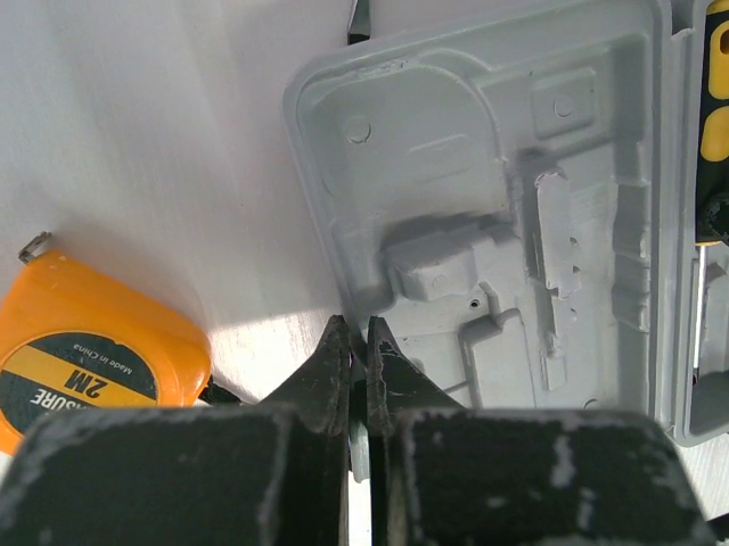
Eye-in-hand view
1. camera to the orange tape measure distance pls
Answer in inches.
4.9 inches
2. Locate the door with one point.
door not found
